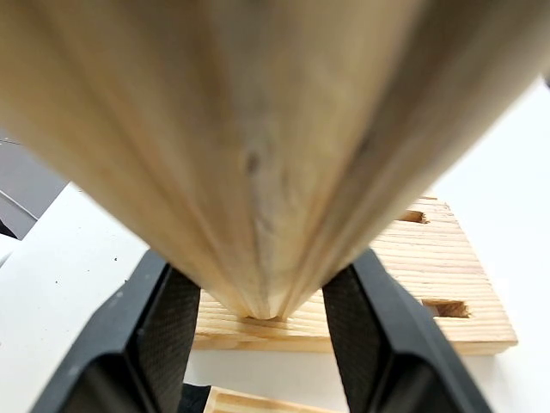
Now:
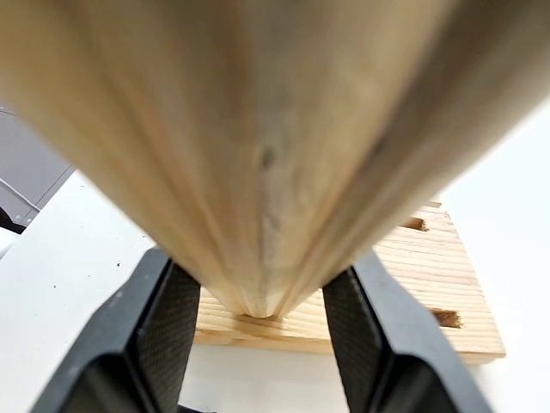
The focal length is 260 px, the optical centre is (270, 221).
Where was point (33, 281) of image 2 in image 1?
[36, 280]
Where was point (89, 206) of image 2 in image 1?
[87, 208]
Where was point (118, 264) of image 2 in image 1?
[115, 259]
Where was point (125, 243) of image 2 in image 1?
[121, 240]
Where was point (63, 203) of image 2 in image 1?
[62, 207]
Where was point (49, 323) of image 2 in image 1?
[51, 317]
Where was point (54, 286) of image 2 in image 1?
[56, 282]
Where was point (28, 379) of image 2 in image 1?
[32, 370]
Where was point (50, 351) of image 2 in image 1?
[52, 343]
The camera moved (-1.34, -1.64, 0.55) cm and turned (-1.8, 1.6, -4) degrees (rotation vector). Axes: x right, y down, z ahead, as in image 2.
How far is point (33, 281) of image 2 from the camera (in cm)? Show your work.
Same point in image 1: (36, 280)
Lens distortion: small
Without the rotation = (36, 280) rotated by (1.8, -1.6, 4) degrees = (21, 256)
Disparity in y = 256 - 281 = -25 px
Pixels from centre = 256 - 221 = 35 px
Depth = (focal length * move down - pixels from centre * move ahead) / disparity = (260 * (-1.64) - 35 * 0.55) / (-25) = (-426.4 - 19.25) / (-25) = -445.65 / (-25) = 17.8 cm
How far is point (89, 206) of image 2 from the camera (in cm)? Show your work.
Same point in image 1: (87, 208)
Lens distortion: small
Without the rotation = (87, 208) rotated by (1.8, -1.6, 4) degrees = (77, 186)
Disparity in y = 186 - 206 = -20 px
Pixels from centre = 186 - 221 = -35 px
Depth = (focal length * move down - pixels from centre * move ahead) / disparity = (260 * (-1.64) - (-35) * 0.55) / (-20) = (-426.4 - (-19.25)) / (-20) = -407.15 / (-20) = 20.4 cm
